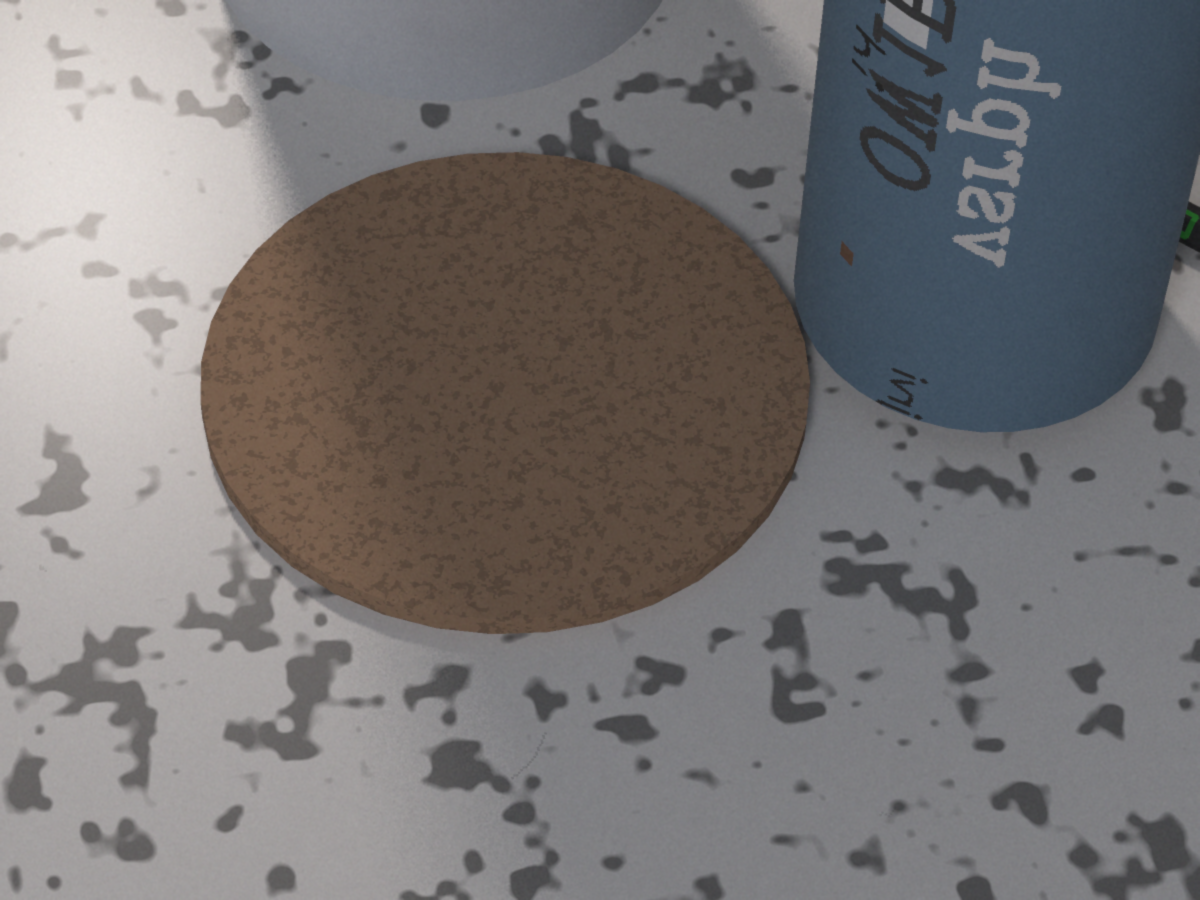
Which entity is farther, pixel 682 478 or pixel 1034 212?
pixel 682 478

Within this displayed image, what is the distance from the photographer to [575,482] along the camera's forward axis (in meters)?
0.521

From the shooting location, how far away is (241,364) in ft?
1.756

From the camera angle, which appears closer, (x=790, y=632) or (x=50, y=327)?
(x=790, y=632)

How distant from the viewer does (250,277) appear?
54.7 centimetres

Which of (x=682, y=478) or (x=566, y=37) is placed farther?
(x=566, y=37)

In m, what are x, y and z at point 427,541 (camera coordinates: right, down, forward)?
(-0.027, 0.014, 0.513)

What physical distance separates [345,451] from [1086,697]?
0.124 metres

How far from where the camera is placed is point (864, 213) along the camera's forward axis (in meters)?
0.503

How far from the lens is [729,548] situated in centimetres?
51.6

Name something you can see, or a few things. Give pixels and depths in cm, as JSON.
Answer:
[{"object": "coaster", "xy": [504, 392], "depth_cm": 53.3}]

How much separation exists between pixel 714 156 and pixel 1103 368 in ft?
0.287

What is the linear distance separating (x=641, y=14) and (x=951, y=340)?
11.1 cm

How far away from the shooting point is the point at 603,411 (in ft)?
1.742

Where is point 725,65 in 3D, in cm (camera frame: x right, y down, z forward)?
(2.3, -7.0, 58.8)

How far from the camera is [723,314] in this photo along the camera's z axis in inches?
21.44

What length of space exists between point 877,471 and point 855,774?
59 mm

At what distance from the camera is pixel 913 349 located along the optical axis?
0.517 m
